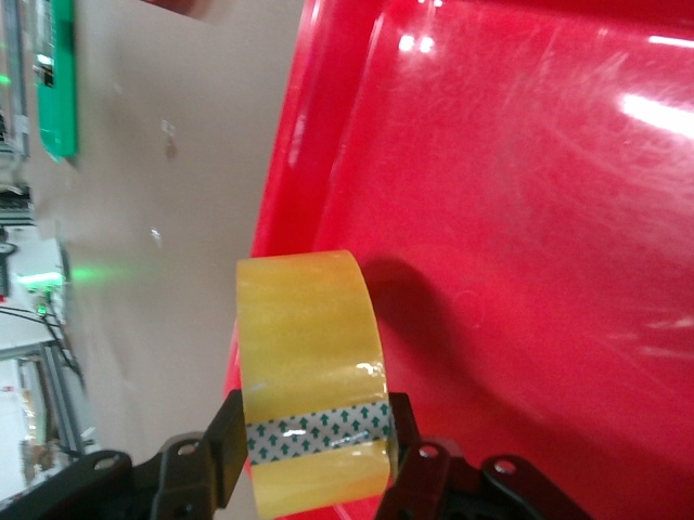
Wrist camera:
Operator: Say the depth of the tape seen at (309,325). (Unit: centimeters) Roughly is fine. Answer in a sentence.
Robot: Seen from the camera, the tape seen at (309,325) lies at a depth of 14 centimeters.
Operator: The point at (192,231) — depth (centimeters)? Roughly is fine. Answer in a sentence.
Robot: Measured from the camera, the point at (192,231) is 41 centimeters away.
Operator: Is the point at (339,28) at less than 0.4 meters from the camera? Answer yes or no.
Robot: yes
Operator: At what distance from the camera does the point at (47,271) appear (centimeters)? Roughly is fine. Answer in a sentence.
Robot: From the lens, the point at (47,271) is about 107 centimeters away.
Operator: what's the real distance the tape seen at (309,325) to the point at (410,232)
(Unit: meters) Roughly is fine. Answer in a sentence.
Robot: The direct distance between the tape seen at (309,325) and the point at (410,232) works out to 0.08 meters.
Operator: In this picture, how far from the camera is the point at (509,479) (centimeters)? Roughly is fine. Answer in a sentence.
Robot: The camera is separated from the point at (509,479) by 10 centimeters.
